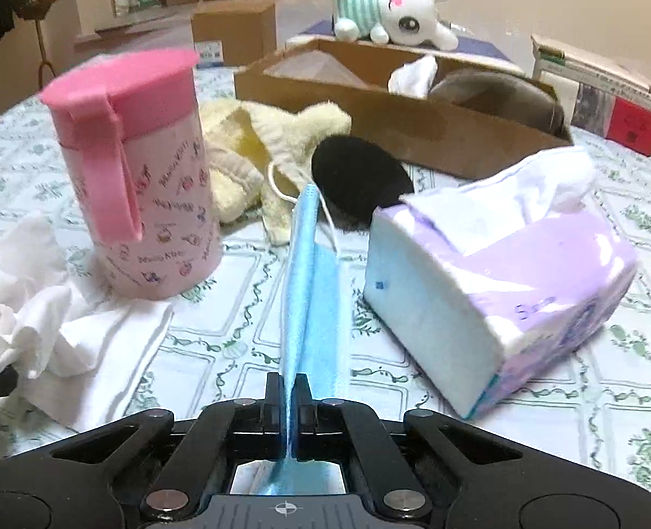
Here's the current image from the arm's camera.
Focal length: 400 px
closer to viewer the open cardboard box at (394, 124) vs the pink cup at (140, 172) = pink cup
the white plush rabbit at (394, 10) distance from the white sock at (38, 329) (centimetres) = 58
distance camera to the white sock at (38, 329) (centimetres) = 13
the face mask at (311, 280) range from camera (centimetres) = 16
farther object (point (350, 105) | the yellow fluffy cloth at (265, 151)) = point (350, 105)
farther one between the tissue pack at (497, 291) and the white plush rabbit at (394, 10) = white plush rabbit
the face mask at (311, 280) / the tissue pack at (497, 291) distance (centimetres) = 8
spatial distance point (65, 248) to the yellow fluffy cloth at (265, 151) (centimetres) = 17
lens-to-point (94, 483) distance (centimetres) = 5
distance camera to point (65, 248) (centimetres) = 26
